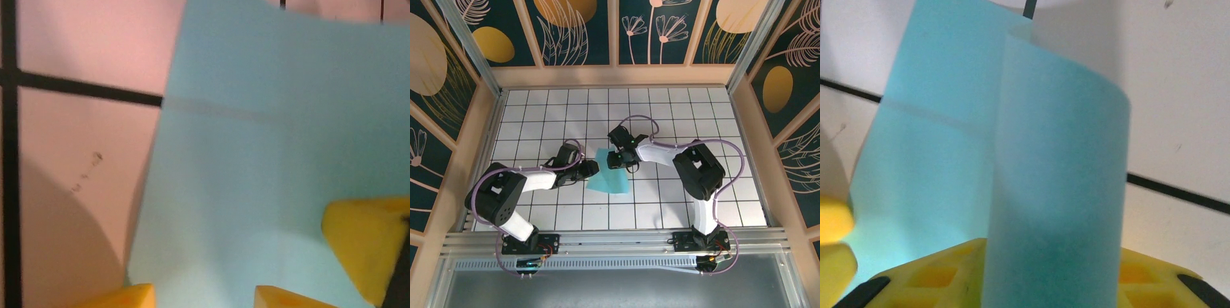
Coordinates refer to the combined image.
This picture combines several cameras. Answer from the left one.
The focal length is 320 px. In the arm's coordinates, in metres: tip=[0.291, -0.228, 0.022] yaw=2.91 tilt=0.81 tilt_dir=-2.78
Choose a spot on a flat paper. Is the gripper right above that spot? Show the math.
Flat paper: pixel (280, 150)
Going straight down, the gripper lands at: (176, 287)
Offset right in the picture ≈ 0.055 m
Offset up in the picture ≈ 0.047 m
Picture right, in the arm's axes = (cos(yaw), sin(yaw)) = (cos(2.91), sin(2.91)) = (-0.973, 0.230)
Picture up, in the arm's axes = (-sin(yaw), cos(yaw)) = (-0.230, -0.973)
Move = offset right · picture right + offset up · picture up = 0.055 · (-0.973, 0.230) + 0.047 · (-0.230, -0.973) = (-0.064, -0.033) m
New position = tip + move = (0.291, -0.228) + (-0.064, -0.033) = (0.227, -0.261) m
Length of the move = √((-0.064)² + (-0.033)²) = 0.072 m
Lined up (within 0.02 m)? 0.072 ≥ 0.02, so no
